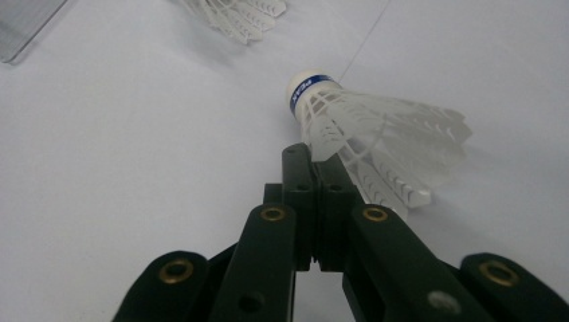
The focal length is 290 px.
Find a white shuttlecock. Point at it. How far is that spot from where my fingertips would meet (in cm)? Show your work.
Where the fingertips would meet: pixel (307, 177), depth ~ 11.2 cm
White shuttlecock: pixel (376, 141), depth ~ 11.1 cm
Ahead = object depth - fingertip depth = 11.1 - 11.2 = -0.1 cm
Right of the fingertips ~ 2.6 cm
Down from the fingertips ~ -1.4 cm
Distance = sqrt(ahead**2 + right**2 + down**2) = sqrt((-0.1)**2 + 2.6**2 + (-1.4)**2) = 3.0 cm
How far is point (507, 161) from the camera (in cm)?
12.7
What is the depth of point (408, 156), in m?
0.11
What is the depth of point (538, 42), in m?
0.14
